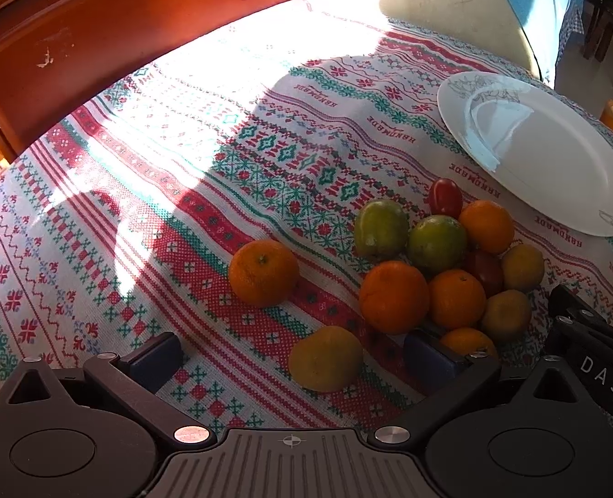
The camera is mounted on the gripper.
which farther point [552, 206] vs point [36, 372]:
point [552, 206]
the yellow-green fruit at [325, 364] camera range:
0.128 meters
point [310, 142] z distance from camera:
0.221 meters
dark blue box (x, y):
dark blue box not visible
